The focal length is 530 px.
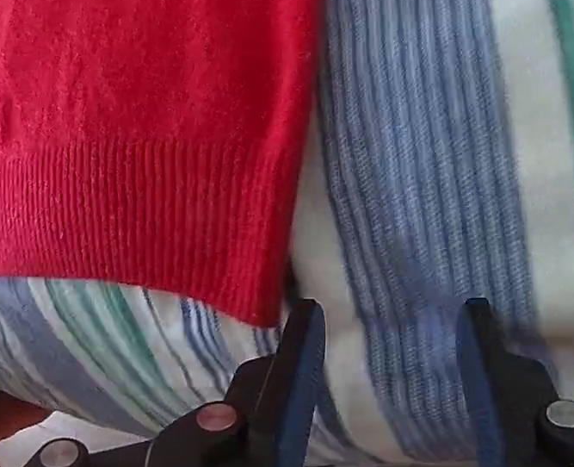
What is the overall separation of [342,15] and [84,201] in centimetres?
10.7

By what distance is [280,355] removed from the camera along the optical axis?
0.332ft

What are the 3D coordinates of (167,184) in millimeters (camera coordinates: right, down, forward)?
(-37, -14, 158)

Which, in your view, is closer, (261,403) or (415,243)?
(261,403)

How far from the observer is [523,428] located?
0.245ft

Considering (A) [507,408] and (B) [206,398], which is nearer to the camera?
(A) [507,408]

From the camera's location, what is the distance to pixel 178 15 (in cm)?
15.8

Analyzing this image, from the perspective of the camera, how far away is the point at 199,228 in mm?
153

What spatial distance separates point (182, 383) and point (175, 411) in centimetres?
2.3

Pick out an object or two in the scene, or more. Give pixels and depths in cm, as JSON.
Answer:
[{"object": "sweater", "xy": [122, 71], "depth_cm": 16.9}]

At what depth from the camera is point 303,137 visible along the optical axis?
0.138 metres

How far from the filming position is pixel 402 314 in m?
0.129

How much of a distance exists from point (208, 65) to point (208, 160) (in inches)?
1.12

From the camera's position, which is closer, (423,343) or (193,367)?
(423,343)

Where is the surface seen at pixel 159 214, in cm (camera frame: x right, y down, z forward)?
(-3.9, -0.5, 16.0)

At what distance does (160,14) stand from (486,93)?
0.360 ft

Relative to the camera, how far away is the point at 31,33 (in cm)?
20.7

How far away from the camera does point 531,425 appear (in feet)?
0.247
